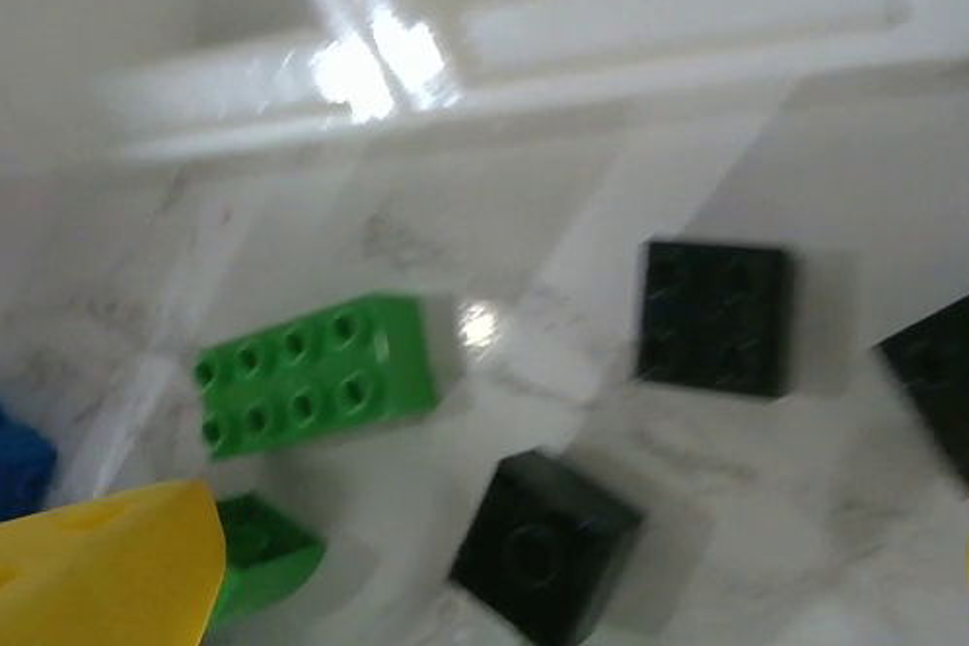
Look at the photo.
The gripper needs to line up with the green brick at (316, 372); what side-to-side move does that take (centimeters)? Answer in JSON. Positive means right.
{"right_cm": -7.1}
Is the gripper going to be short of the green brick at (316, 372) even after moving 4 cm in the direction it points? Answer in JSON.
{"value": true}
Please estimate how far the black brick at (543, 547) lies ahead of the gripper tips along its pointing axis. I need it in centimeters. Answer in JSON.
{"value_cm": 5.0}
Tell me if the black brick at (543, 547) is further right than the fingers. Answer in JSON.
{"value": false}
